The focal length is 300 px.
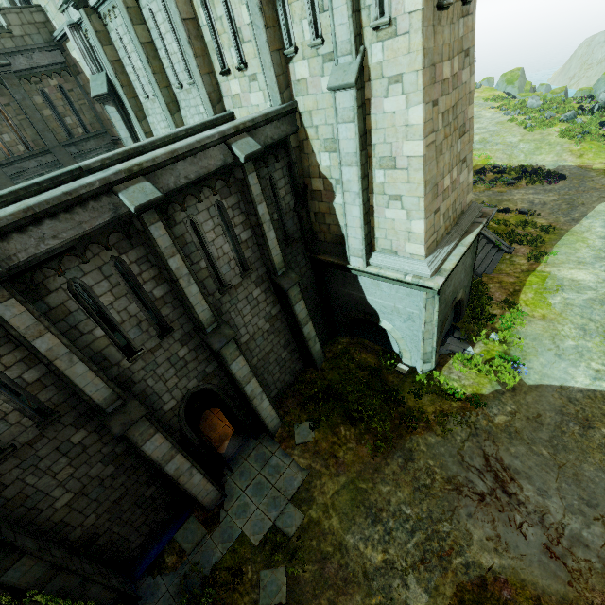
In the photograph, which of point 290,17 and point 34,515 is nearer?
point 34,515

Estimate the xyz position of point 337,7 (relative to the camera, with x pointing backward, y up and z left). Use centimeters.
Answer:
(-710, 694, -81)

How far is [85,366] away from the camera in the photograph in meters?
6.98

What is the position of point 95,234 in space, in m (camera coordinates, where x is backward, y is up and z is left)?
(-6.77, 1.51, 4.64)

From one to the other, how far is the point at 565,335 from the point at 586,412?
337 cm

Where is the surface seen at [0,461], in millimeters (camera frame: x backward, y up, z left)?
(-6609, -3480, 6599)

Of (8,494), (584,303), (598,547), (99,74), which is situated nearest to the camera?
(8,494)

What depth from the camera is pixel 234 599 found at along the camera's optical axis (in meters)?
8.70

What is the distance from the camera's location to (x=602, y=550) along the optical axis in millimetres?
7859

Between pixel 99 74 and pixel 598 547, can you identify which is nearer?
pixel 598 547

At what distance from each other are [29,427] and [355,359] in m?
10.7

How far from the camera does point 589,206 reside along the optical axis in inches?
773

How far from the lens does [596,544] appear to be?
796 cm

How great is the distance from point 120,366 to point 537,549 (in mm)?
12209

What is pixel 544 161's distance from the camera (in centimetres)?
2650

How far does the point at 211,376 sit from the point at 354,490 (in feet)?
20.3

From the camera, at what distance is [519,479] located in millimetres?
9398

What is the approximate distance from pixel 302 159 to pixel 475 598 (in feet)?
44.7

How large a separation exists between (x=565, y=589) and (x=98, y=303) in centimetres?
1342

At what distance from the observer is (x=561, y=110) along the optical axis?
3142cm

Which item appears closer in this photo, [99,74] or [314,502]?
[314,502]

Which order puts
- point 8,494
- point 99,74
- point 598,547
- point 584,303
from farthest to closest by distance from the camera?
point 99,74
point 584,303
point 598,547
point 8,494

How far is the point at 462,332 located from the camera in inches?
544
